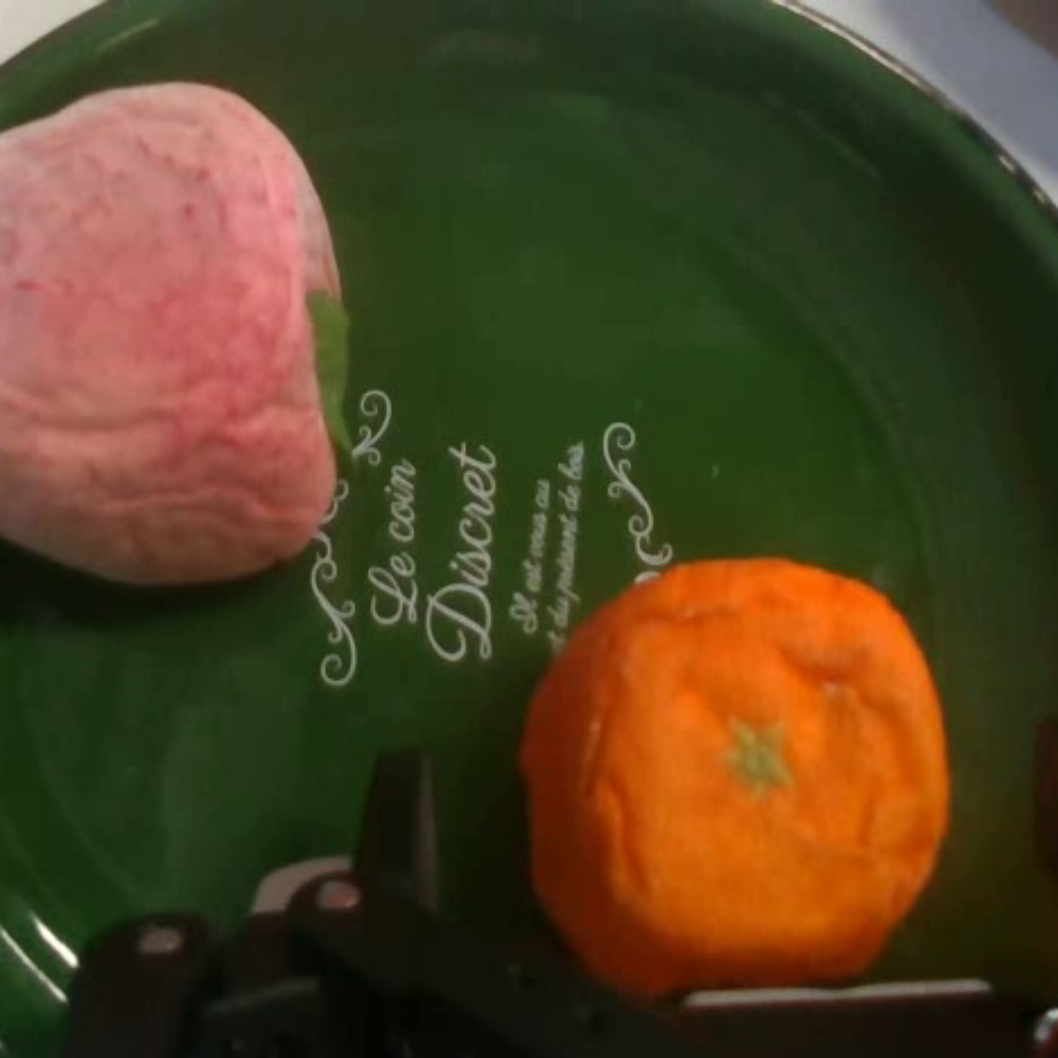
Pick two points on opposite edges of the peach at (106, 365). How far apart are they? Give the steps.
Real size ≈ 7.0 cm
Edges: (69, 107), (138, 584)
Size in the image = sqrt((138 - 69)^2 + (584 - 107)^2) = 482 px
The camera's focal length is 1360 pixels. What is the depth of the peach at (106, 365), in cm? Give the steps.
Depth = focal length * real size / size in the image = 1360 * 7.0 / 482 = 19.8 cm
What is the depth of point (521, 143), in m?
0.25
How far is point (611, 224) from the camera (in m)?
0.25
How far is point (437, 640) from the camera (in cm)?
23.1
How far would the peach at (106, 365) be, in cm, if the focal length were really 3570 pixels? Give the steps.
Depth = focal length * real size / size in the image = 3570 * 7.0 / 482 = 51.8 cm
